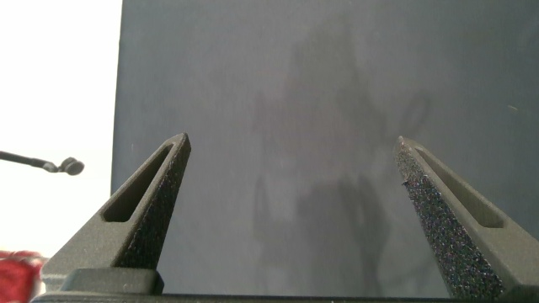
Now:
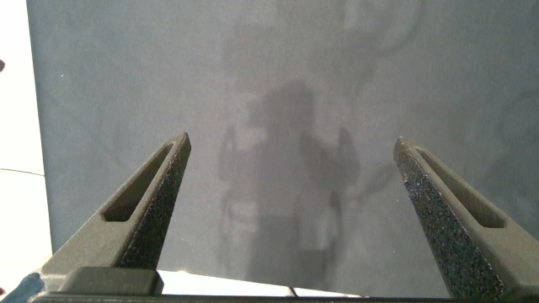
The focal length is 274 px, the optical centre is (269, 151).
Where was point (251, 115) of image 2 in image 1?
[285, 165]
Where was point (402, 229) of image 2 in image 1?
hidden
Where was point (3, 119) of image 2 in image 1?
[85, 188]
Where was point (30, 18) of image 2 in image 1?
[116, 109]
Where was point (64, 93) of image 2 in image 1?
[132, 162]
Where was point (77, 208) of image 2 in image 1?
hidden
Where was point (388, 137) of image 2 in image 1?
hidden
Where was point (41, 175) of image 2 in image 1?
hidden
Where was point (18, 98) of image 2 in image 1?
[98, 170]
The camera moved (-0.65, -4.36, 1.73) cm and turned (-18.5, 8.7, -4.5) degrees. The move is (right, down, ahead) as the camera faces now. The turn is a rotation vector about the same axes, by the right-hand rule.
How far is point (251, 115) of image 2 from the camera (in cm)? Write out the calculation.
Match in image 1: (285, 165)
Lens distortion: small
Corrected for the turn = (285, 165) rotated by (18.5, -8.7, 4.5) degrees = (245, 74)
Shift in y = 74 − 115 = -41 px
Pixels from centre = 74 − 151 = -77 px
Depth = (focal length × move down − pixels from centre × move ahead) / shift = (274 × (-4.36) − (-77) × 1.73) / (-41) = (-1194.64 − (-133.21)) / (-41) = -1061.43 / (-41) = 25.9 cm
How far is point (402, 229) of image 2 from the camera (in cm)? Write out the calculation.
Match in image 1: hidden, so can't triangulate
Estimated depth ≈ 26.7 cm
